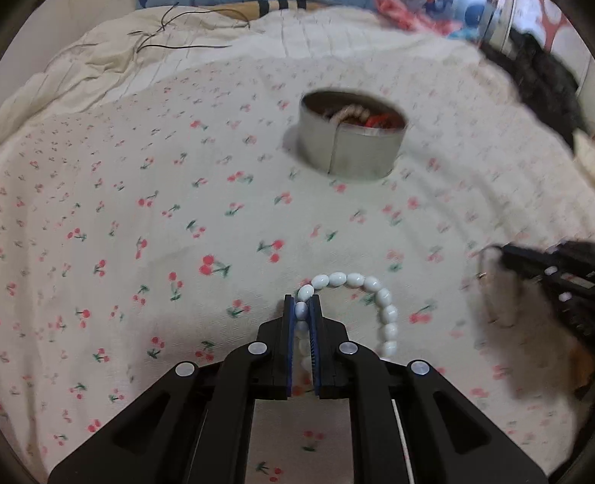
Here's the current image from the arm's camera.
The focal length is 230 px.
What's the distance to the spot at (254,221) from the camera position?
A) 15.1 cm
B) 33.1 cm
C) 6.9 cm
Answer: A
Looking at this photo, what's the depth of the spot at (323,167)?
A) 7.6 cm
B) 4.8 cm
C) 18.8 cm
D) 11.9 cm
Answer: C
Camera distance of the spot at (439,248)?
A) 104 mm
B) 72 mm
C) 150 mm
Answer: C
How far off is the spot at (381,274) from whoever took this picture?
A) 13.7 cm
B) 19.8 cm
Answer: A
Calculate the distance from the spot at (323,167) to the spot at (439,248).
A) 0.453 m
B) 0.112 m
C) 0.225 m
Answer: B
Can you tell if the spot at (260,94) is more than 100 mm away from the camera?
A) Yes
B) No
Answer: A
